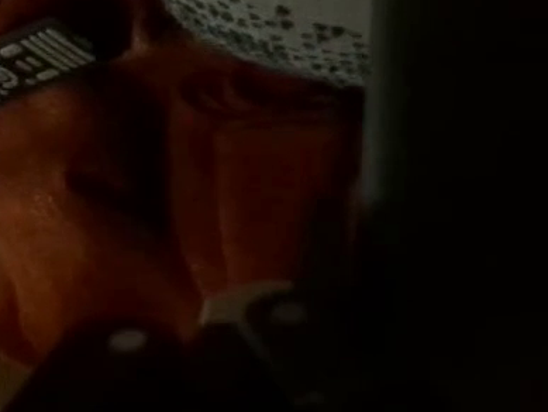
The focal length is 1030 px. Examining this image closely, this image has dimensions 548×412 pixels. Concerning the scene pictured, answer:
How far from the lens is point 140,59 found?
669 millimetres

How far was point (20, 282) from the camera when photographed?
77.4cm

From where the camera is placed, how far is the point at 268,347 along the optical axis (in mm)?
119

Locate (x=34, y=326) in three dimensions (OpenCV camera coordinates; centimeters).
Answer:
(-17.6, 8.8, 78.4)

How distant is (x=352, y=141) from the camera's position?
2.186 ft

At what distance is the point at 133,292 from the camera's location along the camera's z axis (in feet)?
2.450

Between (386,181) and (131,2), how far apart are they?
1.689 ft

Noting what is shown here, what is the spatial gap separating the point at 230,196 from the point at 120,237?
9.2cm

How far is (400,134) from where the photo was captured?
0.466 feet

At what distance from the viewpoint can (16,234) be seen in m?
0.756

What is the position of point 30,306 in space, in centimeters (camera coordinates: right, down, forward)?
(-17.8, 7.3, 77.7)

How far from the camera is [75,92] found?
706 mm

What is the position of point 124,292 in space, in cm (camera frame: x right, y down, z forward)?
(-10.5, 6.1, 74.6)

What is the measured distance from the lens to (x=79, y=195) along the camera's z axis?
0.716 m
